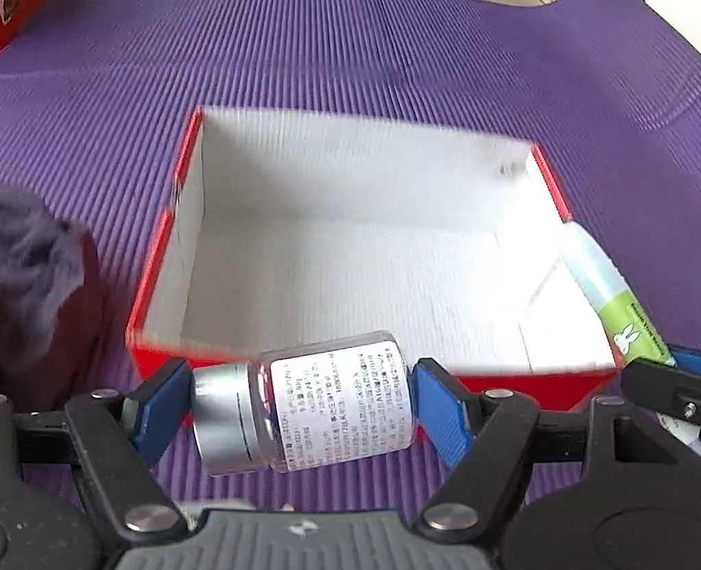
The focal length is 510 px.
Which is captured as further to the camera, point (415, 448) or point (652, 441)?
point (415, 448)

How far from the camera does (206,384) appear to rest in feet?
0.442

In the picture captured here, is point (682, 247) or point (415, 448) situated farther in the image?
point (682, 247)

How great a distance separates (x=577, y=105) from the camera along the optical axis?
0.685m

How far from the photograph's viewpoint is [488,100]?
2.109 ft

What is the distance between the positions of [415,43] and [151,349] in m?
0.671

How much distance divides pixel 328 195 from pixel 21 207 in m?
0.252

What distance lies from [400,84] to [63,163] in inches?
16.79

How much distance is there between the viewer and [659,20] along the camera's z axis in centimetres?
68.0

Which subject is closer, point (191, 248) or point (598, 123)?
point (191, 248)

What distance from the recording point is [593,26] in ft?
2.688

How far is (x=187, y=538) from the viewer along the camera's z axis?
2.28 inches

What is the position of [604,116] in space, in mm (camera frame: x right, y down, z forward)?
(392, -245, 681)

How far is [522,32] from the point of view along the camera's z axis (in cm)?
84.1

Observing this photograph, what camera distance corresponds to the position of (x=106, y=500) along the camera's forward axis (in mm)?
61

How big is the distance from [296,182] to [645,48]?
70.5 cm

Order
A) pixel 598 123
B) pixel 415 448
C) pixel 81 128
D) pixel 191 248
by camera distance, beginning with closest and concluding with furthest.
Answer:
pixel 415 448 → pixel 191 248 → pixel 81 128 → pixel 598 123

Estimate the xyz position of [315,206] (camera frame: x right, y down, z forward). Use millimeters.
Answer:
(-30, -67, 436)

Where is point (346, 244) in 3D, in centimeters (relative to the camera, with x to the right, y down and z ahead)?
(-0.4, -3.4, 43.4)

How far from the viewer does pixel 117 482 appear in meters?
0.066

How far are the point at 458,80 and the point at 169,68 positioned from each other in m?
0.394

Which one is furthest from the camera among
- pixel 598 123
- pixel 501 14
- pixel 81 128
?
pixel 501 14

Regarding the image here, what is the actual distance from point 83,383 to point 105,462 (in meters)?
0.289
